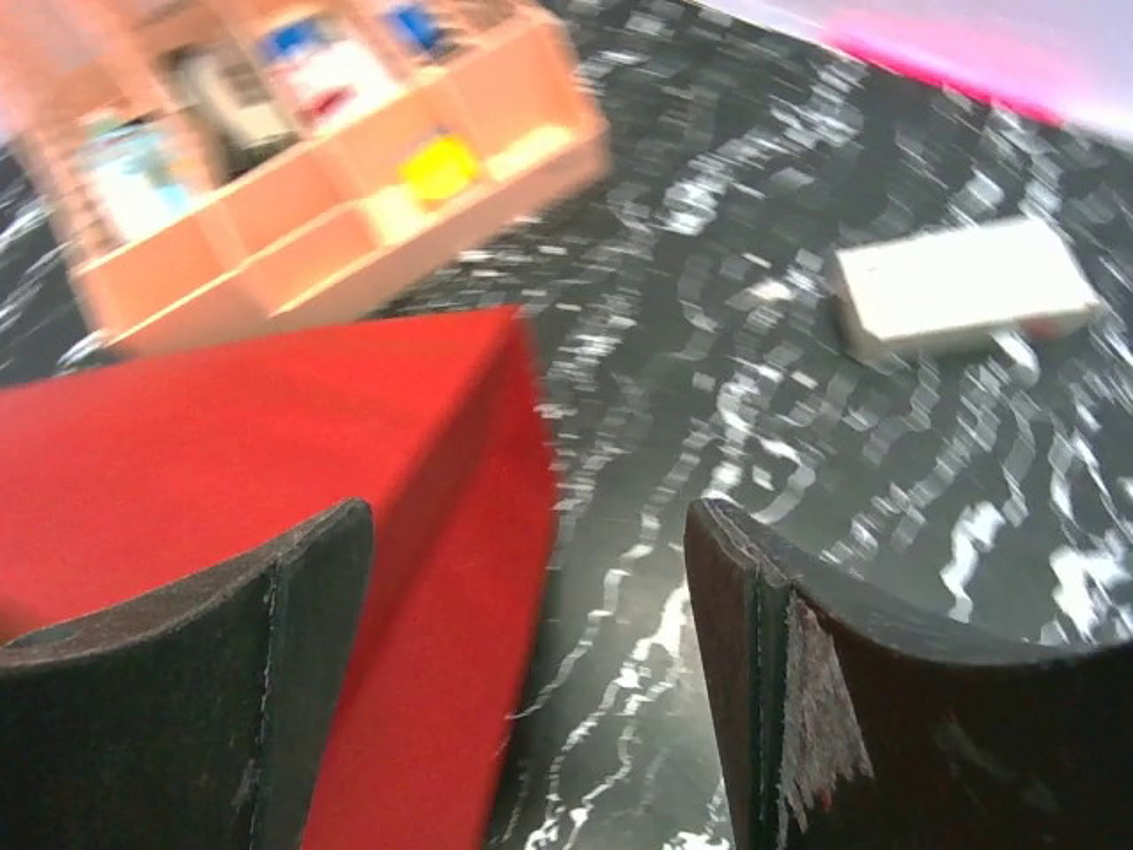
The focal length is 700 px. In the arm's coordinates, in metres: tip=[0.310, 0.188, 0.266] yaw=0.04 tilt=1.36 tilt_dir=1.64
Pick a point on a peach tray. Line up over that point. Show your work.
Peach tray: pixel (321, 234)
Going straight down, the gripper lands at: (608, 672)
Offset right in the image ≈ -0.170 m
Offset up in the image ≈ 0.264 m
Image right, in the arm's axes = (cos(yaw), sin(yaw)) = (cos(0.04), sin(0.04)) = (0.999, 0.040)
Image up, in the arm's axes = (-sin(yaw), cos(yaw)) = (-0.040, 0.999)
Move = offset right * image right + offset up * image up = -0.170 * (0.999, 0.040) + 0.264 * (-0.040, 0.999) = (-0.180, 0.257) m
New position = tip + move = (0.310, 0.188) + (-0.180, 0.257) = (0.130, 0.445) m
Length of the move = sqrt((-0.180)^2 + 0.257^2) = 0.314 m
Lined up before the move (within 0.02 m)? 0.314 >= 0.02, so no
